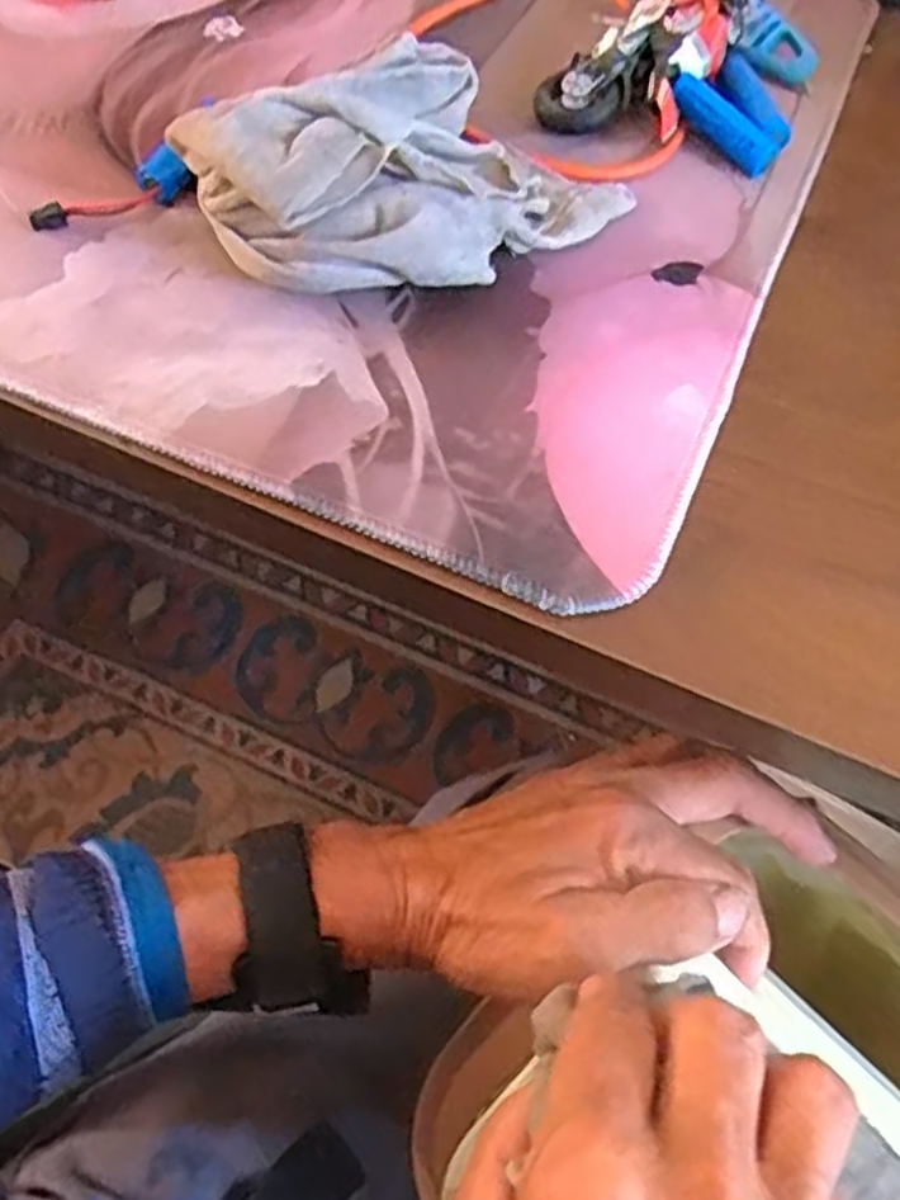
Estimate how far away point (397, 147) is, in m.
0.31
